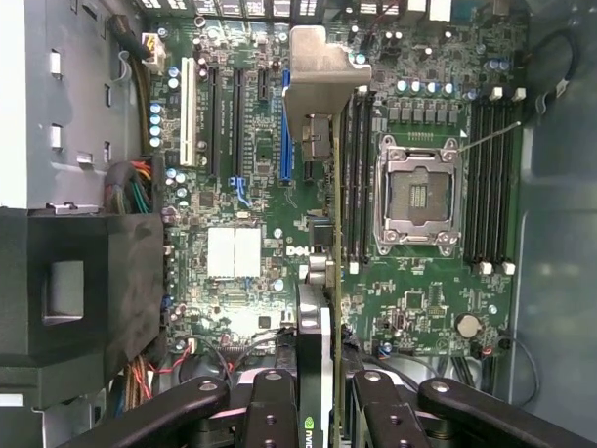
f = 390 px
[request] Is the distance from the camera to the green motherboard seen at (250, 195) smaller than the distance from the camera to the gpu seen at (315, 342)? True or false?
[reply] False.
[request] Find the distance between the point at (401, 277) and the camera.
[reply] About 34.0 cm.
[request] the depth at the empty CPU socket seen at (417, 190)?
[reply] About 33.4 cm.
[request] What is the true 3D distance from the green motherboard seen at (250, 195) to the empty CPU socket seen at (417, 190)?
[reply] About 14.4 cm.
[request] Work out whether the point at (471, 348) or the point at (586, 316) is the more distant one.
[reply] The point at (471, 348).
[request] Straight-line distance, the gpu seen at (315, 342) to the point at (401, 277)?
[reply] About 22.6 cm.
